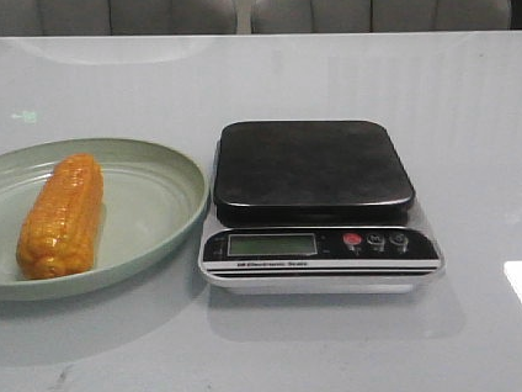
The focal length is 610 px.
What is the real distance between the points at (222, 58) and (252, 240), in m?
0.508
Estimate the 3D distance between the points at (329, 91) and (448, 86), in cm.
14.4
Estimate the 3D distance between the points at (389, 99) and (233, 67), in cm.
23.3
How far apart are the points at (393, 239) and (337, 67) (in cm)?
46.7
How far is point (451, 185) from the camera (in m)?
0.502
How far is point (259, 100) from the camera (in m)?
0.696
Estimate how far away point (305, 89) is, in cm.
73.3
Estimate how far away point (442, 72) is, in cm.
78.2
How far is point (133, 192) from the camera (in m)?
0.476
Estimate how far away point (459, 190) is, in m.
0.492
